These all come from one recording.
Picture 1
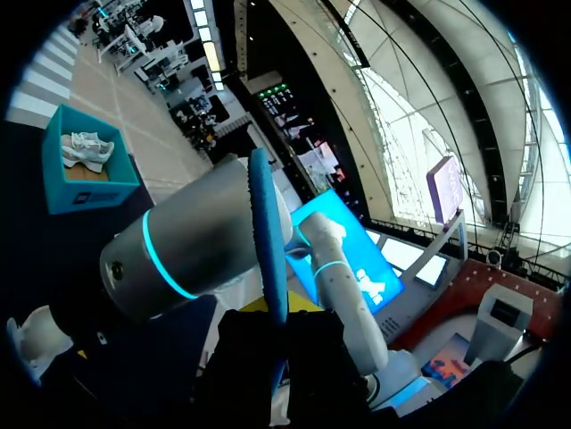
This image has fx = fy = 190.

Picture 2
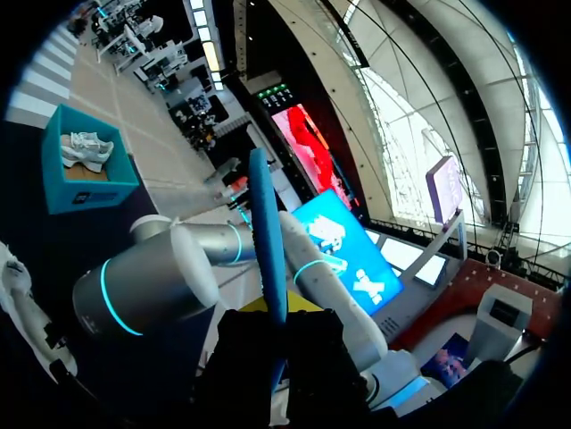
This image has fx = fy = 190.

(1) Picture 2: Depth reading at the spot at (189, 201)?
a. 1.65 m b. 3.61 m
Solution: b
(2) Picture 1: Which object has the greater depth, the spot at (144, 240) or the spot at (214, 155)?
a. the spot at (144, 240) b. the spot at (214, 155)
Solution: b
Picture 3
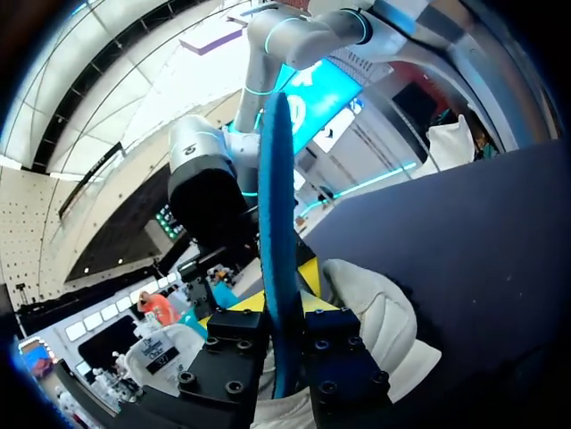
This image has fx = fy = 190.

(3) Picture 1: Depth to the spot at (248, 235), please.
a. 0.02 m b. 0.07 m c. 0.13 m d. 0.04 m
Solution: c
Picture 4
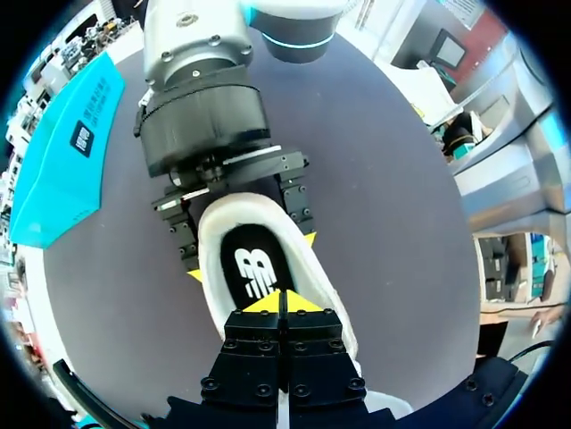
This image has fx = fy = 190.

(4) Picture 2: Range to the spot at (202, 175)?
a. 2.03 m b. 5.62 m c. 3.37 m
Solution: b
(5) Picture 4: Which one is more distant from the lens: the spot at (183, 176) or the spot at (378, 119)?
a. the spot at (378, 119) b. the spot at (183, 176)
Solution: a
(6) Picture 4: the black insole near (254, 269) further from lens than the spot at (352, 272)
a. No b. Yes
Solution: a
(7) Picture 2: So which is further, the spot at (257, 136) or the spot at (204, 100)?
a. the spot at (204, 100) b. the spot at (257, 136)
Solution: b
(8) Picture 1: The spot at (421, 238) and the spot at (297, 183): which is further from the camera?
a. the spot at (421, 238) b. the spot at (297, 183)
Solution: b
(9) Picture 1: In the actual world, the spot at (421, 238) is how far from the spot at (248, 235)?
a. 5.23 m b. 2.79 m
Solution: a
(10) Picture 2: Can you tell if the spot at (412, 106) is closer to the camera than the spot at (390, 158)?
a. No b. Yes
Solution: b
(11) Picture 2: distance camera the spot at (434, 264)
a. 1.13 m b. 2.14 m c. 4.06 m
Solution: b
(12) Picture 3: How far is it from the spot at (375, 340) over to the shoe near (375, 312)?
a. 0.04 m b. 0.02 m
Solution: b
